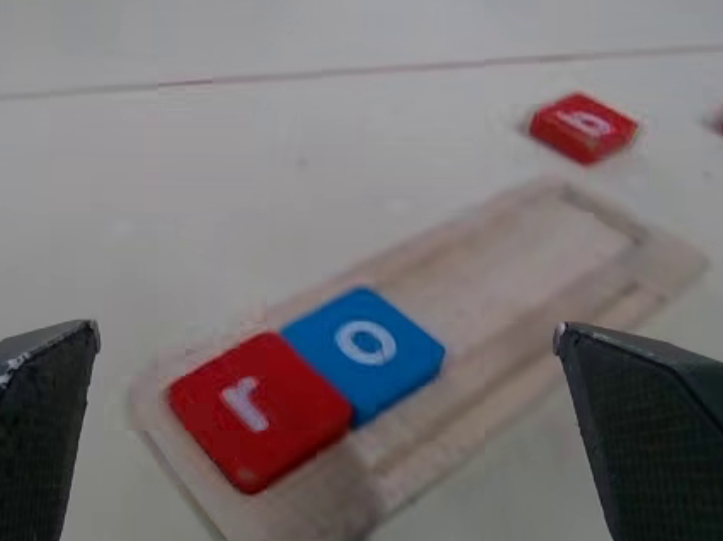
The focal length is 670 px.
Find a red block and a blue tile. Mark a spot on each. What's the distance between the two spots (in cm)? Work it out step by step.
Red block: pixel (257, 409), depth ~ 14.5 cm
Blue tile: pixel (359, 341), depth ~ 16.2 cm
Gap across the image ~ 2.8 cm
Depth gap = 16.2 - 14.5 = 1.7 cm
Distance = sqrt(gap across the image**2 + depth gap**2) = sqrt(2.8**2 + 1.7**2) = 3.3 cm
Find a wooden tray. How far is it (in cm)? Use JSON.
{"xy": [545, 256], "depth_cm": 20.8}
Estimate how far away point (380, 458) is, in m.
0.146
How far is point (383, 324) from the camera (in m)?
0.166
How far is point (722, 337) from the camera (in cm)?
18.6
